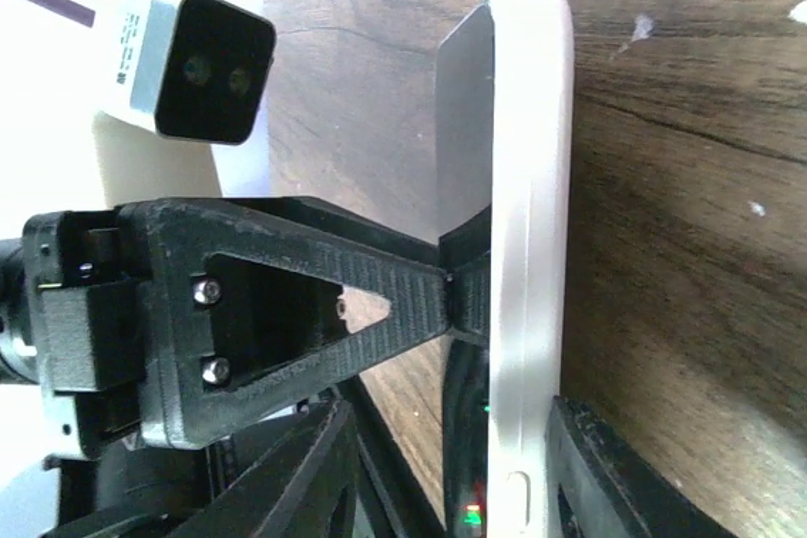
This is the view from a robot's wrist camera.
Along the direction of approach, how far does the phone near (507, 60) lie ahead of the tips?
18mm
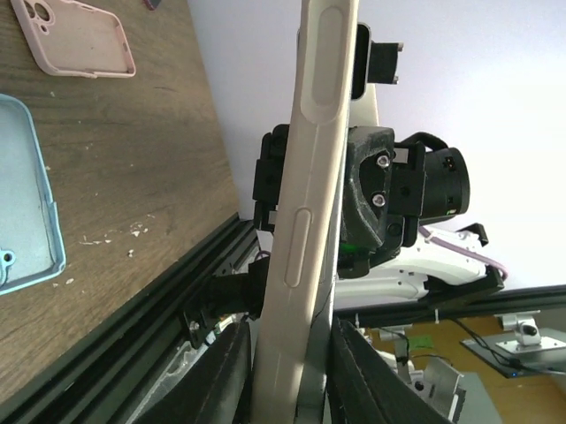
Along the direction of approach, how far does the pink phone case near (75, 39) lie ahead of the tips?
344mm
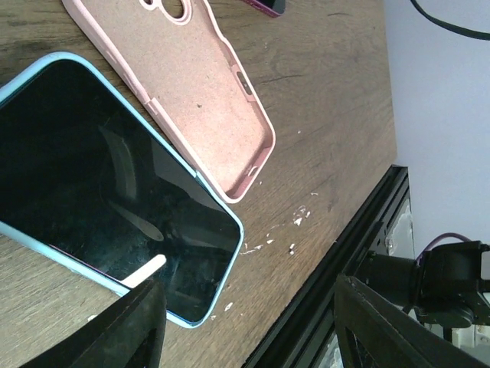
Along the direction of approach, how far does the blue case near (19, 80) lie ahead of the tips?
46mm
